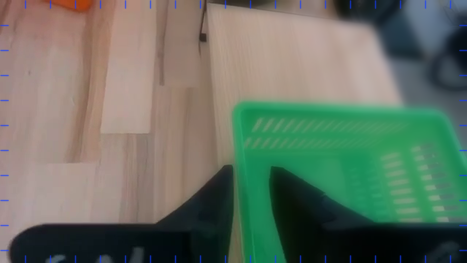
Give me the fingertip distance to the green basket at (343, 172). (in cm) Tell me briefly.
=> I'd put it at 12.4 cm.
